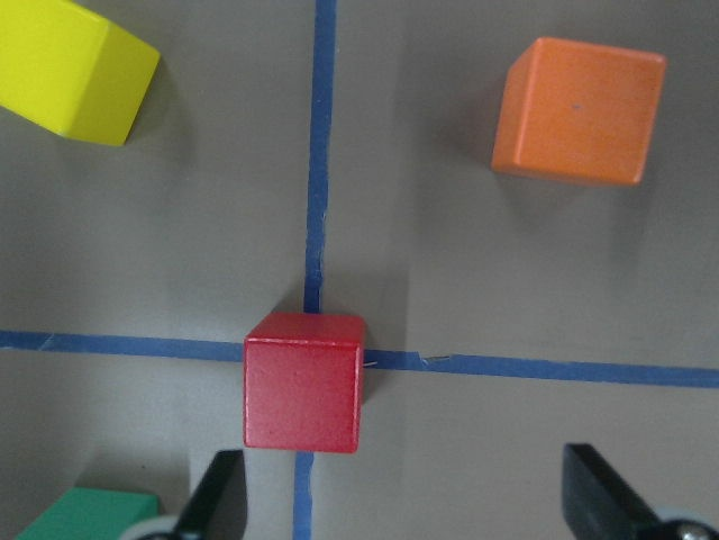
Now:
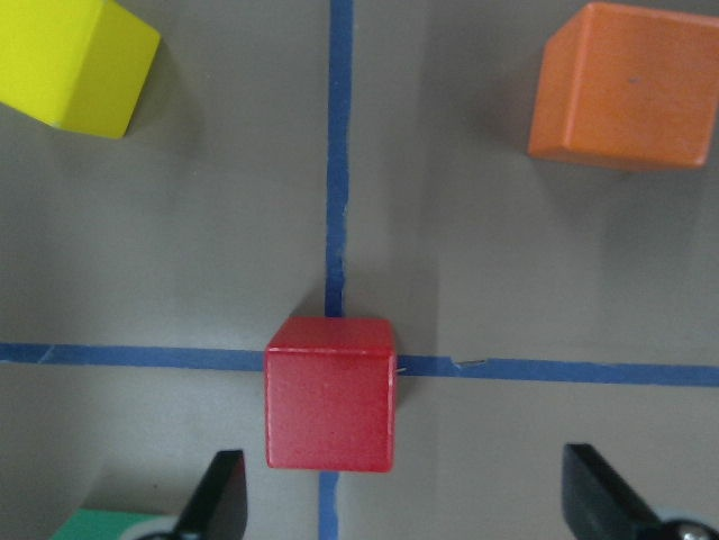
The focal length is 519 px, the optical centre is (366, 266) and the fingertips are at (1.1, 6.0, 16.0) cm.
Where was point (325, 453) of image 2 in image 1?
[296, 435]
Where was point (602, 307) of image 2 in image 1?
[557, 310]
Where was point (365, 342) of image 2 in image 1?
[336, 335]
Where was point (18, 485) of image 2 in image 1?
[15, 465]
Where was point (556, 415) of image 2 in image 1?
[515, 408]
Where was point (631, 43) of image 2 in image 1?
[576, 74]
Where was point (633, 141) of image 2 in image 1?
[576, 160]
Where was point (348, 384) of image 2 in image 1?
[319, 372]
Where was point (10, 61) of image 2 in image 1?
[23, 76]
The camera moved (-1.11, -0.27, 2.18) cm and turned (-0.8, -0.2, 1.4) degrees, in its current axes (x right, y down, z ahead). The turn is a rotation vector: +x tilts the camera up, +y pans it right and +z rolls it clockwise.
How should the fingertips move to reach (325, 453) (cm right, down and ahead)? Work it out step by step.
Same point in image 1: (296, 435)
Lens distortion: small
Corrected for the turn = (296, 435) rotated by (0.8, 0.2, -1.4) degrees = (302, 429)
Shift in y = 429 - 453 = -24 px
Pixels from centre = 429 - 266 = 163 px
Depth = (focal length * move down - pixels from centre * move ahead) / shift = (519 * (-0.27) - 163 * 2.18) / (-24) = (-140.13 - 355.34) / (-24) = -495.47 / (-24) = 20.6 cm
Right of the camera = (x - centre x) * depth / focal length = (325 - 366) * 20.6 / 519 = -1.6 cm
Down from the camera = (y - centre y) * depth / focal length = (453 - 266) * 20.6 / 519 = 7.4 cm
From the fingertips = (right, down, depth) - fingertips = (-1.6, 7.4, 20.6) - (1.1, 6.0, 16.0) = (-2.7, 1.4, 4.6) cm
Is that point where the fingertips would close? no
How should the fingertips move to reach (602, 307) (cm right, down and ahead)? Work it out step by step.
Same point in image 1: (557, 310)
Lens distortion: small
Corrected for the turn = (557, 310) rotated by (0.8, 0.2, -1.4) degrees = (560, 298)
Shift in x = 560 - 602 = -42 px
Pixels from centre = 560 - 366 = 194 px
Depth = (focal length * move right - pixels from centre * move ahead) / shift = (519 * (-1.11) - 194 * 2.18) / (-42) = (-576.09 - 422.92) / (-42) = -999.01 / (-42) = 23.8 cm
Right of the camera = (x - centre x) * depth / focal length = (602 - 366) * 23.8 / 519 = 10.8 cm
Down from the camera = (y - centre y) * depth / focal length = (307 - 266) * 23.8 / 519 = 1.9 cm
From the fingertips = (right, down, depth) - fingertips = (10.8, 1.9, 23.8) - (1.1, 6.0, 16.0) = (9.7, -4.1, 7.8) cm
Is that point where the fingertips would close? no
